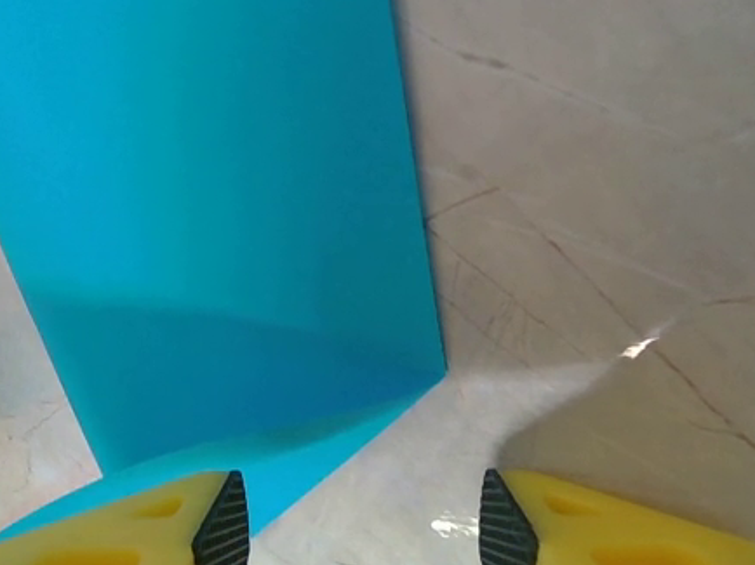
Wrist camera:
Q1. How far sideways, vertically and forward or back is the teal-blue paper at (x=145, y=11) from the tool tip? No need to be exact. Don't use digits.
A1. Three centimetres left; six centimetres up; two centimetres forward

